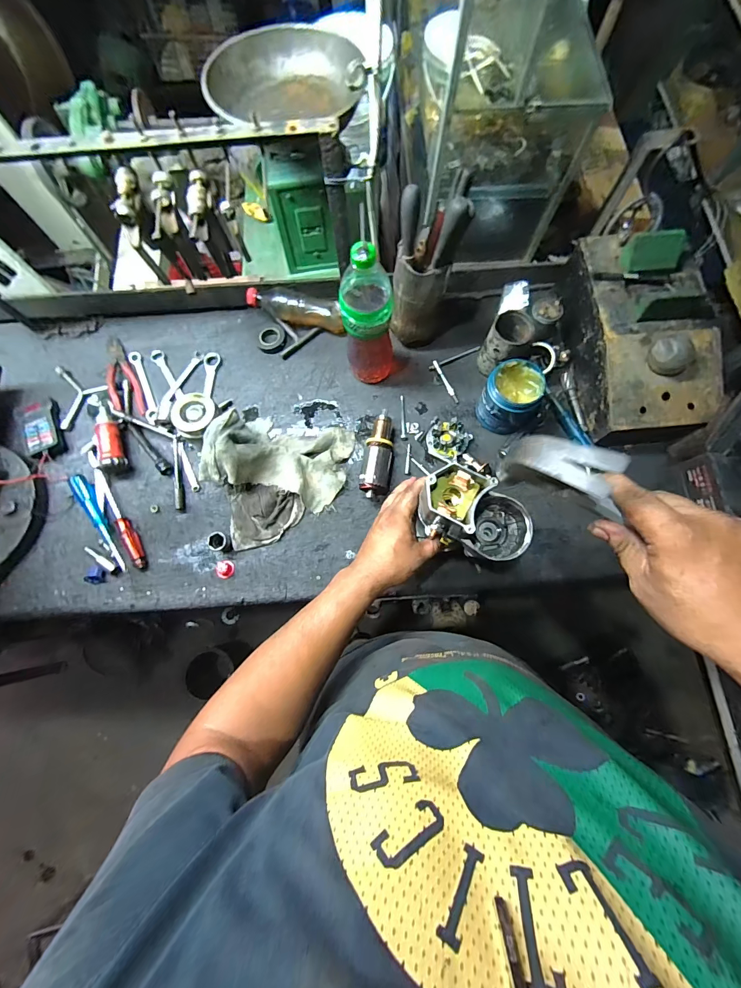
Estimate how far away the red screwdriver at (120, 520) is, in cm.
66.5
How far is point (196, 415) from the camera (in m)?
0.591
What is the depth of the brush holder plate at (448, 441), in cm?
67.3
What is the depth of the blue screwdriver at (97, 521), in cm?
65.3
